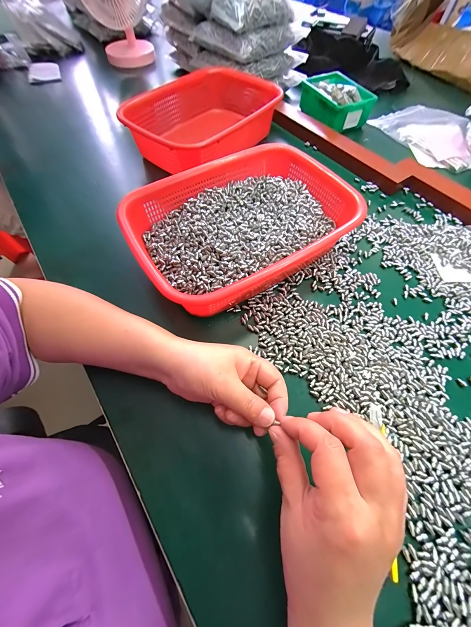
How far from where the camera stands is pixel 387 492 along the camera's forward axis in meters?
0.144

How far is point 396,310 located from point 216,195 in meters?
0.294

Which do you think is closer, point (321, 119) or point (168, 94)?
point (168, 94)

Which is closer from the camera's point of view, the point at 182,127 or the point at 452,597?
the point at 452,597

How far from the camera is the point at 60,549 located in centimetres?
18.3

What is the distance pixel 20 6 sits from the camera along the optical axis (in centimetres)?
59.7

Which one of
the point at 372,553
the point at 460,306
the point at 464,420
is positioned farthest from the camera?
the point at 460,306

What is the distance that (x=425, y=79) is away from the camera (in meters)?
0.694

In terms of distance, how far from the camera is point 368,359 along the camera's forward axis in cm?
28.1

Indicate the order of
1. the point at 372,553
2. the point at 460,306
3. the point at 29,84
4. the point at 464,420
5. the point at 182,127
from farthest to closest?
1. the point at 29,84
2. the point at 182,127
3. the point at 460,306
4. the point at 464,420
5. the point at 372,553

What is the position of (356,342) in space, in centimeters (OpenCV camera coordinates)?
(14.6, 3.6, 29.2)

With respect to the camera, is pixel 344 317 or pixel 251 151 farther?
pixel 251 151

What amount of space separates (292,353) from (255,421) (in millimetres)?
110

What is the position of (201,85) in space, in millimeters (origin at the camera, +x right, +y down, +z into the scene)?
(-73, -492, 521)

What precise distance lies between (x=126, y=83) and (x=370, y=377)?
0.953 metres

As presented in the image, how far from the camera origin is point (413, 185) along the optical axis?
1.397ft

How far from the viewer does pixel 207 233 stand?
320mm

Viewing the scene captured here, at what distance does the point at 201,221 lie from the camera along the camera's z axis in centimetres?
32.9

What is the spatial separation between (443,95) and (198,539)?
3.696ft

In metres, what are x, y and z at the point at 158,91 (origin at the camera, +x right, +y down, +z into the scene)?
(-0.148, -0.427, 0.465)

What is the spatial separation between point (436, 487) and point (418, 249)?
11.92 inches

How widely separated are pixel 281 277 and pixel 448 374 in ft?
0.724

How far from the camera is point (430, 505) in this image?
21.7cm
